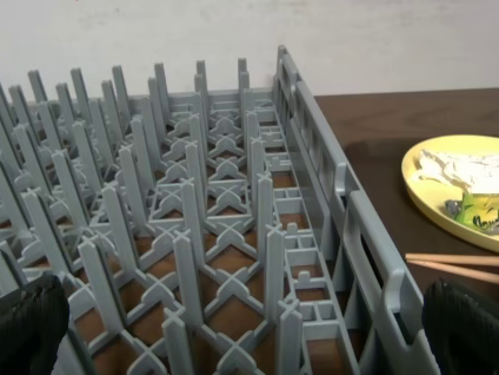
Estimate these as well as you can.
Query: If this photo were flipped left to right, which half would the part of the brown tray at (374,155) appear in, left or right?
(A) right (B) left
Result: B
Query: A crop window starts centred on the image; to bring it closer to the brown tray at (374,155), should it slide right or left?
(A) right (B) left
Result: A
